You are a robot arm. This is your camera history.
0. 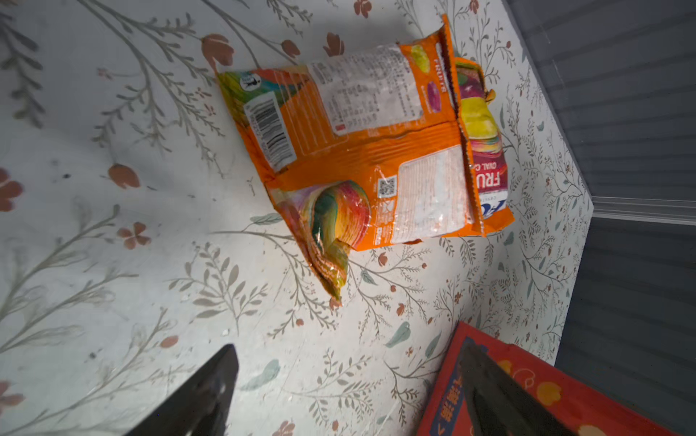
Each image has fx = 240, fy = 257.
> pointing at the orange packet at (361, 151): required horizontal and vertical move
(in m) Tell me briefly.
0.008 metres to the right and 0.060 metres up.
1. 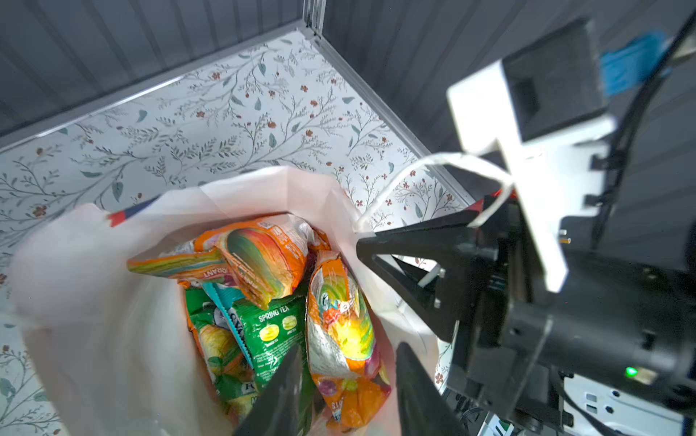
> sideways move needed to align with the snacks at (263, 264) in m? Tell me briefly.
My estimate is 0.066 metres to the left.
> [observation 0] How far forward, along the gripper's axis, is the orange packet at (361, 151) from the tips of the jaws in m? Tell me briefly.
0.066 metres forward.
